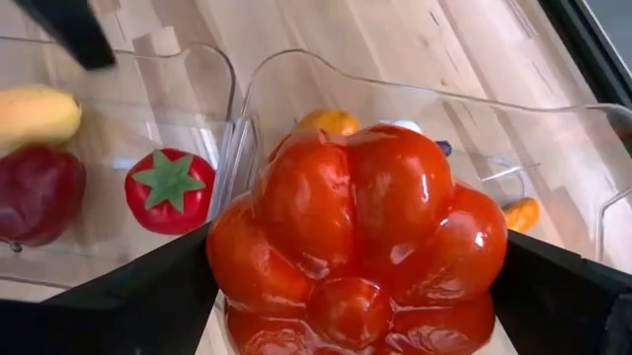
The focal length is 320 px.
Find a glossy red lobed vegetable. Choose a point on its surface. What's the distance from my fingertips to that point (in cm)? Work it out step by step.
Where the fingertips would meet: at (352, 234), depth ≈ 10.9 cm
Glossy red lobed vegetable: at (356, 248), depth ≈ 7.1 cm
Forward = object depth - fingertip depth = 7.1 - 10.9 = -3.8 cm
Right of the fingertips ≈ -0.3 cm
Down from the fingertips ≈ -0.3 cm
Distance = √(forward² + right² + down²) = √((-3.8)² + (-0.3)² + (-0.3)²) = 3.8 cm
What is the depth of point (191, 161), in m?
0.250
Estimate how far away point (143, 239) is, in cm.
29.1
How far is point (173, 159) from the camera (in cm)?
24.9
